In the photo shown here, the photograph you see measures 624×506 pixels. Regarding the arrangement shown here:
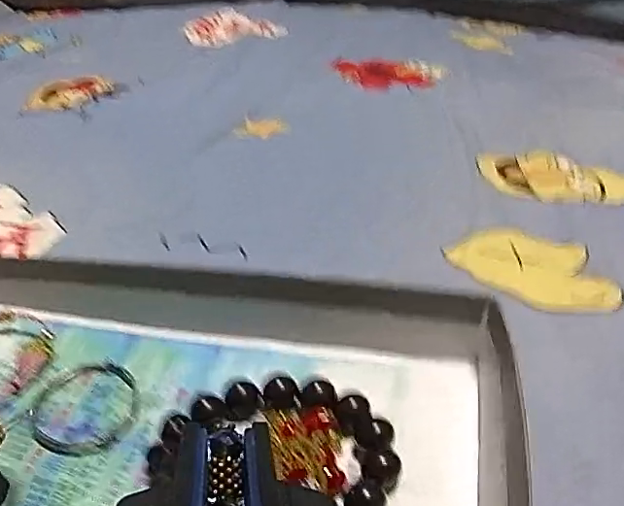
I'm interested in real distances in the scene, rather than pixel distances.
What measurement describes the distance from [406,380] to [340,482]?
0.220 ft

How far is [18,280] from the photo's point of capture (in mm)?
274

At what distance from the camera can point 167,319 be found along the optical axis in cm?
26.6

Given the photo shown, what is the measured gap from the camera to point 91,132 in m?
0.50

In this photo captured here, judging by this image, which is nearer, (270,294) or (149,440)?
(149,440)

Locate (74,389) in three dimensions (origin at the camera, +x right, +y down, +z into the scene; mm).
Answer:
(-101, 58, 236)

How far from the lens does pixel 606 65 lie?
28.47 inches

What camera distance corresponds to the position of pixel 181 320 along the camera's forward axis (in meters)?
0.27

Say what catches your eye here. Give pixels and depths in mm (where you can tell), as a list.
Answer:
- tray (502, 440): 187 mm
- dark blue beaded bracelet (224, 489)

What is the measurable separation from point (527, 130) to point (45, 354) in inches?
16.91

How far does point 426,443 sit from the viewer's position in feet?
0.69

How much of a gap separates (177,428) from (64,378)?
7.1 cm

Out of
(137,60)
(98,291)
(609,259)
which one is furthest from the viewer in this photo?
(137,60)

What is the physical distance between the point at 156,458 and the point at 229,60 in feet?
1.86

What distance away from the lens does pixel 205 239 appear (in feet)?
1.12

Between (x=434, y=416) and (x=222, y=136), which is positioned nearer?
(x=434, y=416)

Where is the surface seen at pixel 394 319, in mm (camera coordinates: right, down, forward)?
(34, 27, 245)

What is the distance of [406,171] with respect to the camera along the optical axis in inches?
16.64
